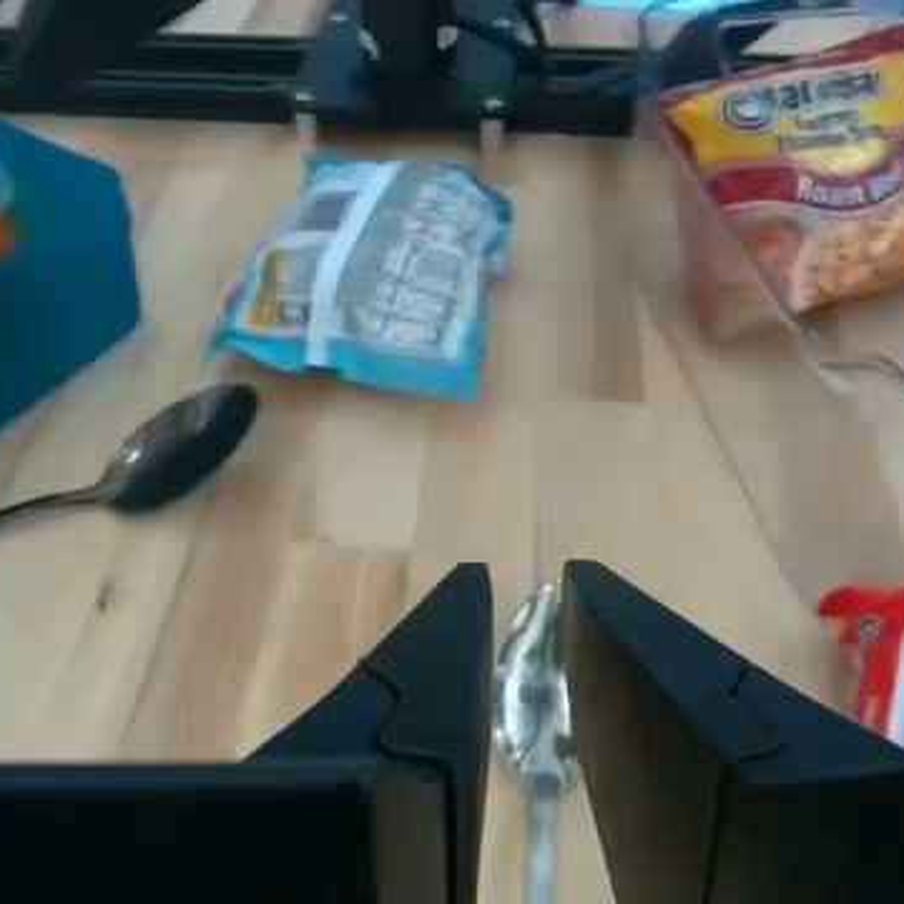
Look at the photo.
If I exchange the positions of the metal spoon at pixel x=533, y=729 and the ramen packet at pixel x=360, y=292, which way does the metal spoon at pixel x=533, y=729 travel in this photo, right or left?
Answer: left
After a 180-degree roll of the camera about its lens axis, is the ramen packet at pixel x=360, y=292 pictured to the right or left of the metal spoon at pixel x=533, y=729?
Answer: right
Which is safer from a crop that removes the top part of the photo, the metal spoon at pixel x=533, y=729 or the ramen packet at pixel x=360, y=292?
Answer: the metal spoon
